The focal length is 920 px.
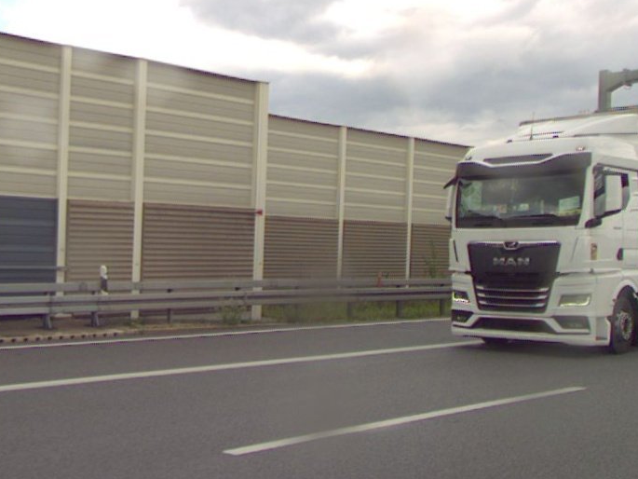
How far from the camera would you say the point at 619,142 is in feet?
53.4

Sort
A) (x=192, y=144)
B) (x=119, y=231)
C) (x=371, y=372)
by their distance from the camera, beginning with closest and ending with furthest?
(x=371, y=372) < (x=119, y=231) < (x=192, y=144)

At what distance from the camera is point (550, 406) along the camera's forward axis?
9.74 metres

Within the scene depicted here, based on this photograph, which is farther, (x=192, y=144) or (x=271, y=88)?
(x=271, y=88)

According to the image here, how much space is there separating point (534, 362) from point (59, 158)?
973 cm

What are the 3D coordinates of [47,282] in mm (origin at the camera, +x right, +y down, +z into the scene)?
(-4990, 759, 16445)

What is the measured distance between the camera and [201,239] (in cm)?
2111

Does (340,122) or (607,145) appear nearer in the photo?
(607,145)

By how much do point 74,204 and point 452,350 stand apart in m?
7.97

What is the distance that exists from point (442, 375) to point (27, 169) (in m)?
9.54

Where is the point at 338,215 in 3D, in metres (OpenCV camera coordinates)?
(0.54, -0.75, 31.12)

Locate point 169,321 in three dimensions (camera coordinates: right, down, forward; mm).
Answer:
(-2999, 1589, 18399)

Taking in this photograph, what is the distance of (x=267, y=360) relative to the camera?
13.0 m

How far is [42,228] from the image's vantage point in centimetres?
1776

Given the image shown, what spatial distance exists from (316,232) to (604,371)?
17.8 meters

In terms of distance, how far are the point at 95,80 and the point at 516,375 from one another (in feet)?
35.1

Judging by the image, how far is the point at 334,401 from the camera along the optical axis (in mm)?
9576

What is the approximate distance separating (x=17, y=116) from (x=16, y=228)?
2.10 m

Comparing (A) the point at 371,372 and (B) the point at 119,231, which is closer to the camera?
(A) the point at 371,372

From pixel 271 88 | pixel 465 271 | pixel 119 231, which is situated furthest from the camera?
pixel 271 88

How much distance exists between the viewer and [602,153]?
15746 mm

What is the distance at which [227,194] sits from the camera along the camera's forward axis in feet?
72.1

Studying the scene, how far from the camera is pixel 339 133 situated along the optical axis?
31300mm
